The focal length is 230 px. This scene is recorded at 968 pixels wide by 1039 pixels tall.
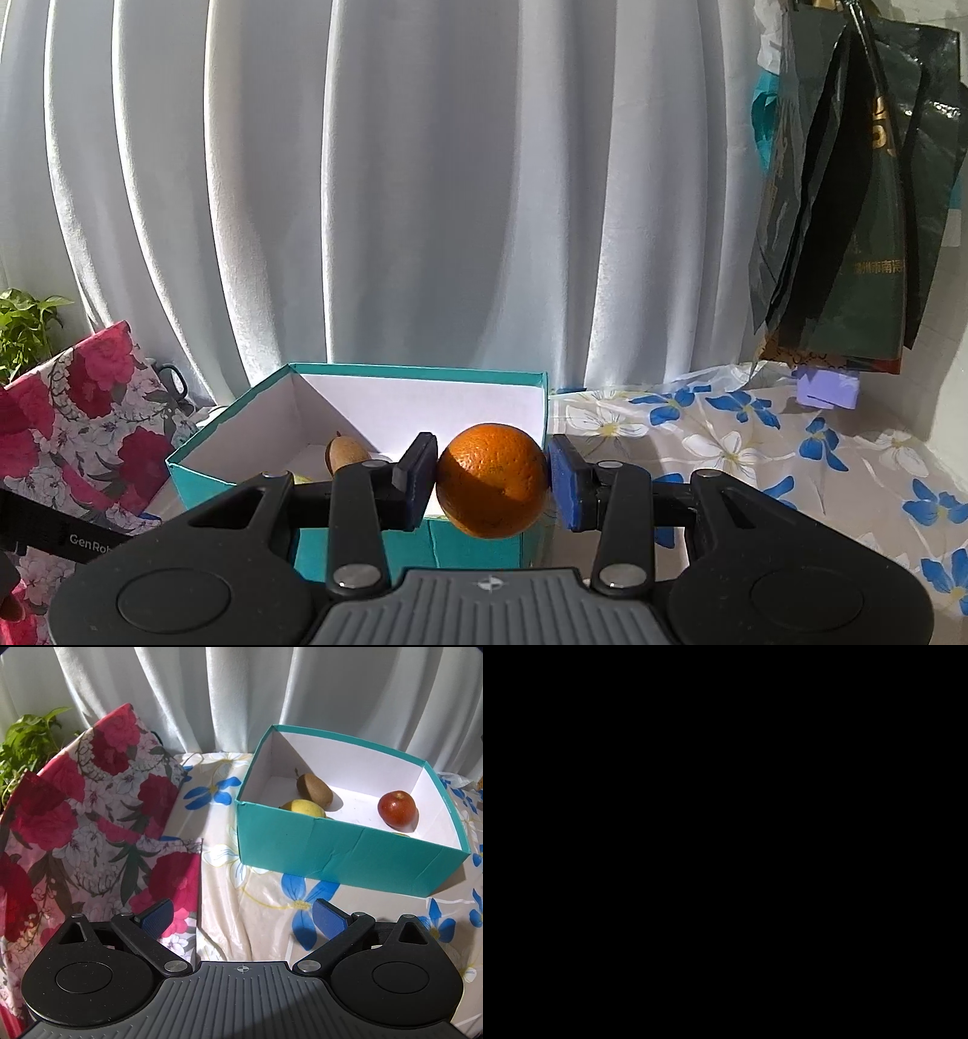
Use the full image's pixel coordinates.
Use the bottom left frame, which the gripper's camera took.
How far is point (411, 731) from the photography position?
14.80 inches

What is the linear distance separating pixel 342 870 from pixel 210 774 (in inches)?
12.12

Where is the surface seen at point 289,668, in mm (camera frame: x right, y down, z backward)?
(85, -320, -307)

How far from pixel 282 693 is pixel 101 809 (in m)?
0.369

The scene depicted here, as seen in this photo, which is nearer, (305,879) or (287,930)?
(287,930)

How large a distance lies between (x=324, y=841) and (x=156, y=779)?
10.85 inches

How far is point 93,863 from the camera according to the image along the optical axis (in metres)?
0.236

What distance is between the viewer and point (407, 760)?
0.289 m

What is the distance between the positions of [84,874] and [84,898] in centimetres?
2.9

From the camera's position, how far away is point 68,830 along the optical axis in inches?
8.37

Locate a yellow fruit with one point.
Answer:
(305, 807)

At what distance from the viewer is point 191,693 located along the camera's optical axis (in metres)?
0.377

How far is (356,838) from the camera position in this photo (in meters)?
0.200

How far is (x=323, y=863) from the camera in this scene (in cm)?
24.8

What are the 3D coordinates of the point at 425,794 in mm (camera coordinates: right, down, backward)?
(313, -88, -281)

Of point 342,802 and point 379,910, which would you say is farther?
point 342,802

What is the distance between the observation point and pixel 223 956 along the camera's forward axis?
0.226m

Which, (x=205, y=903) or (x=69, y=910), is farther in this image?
(x=205, y=903)
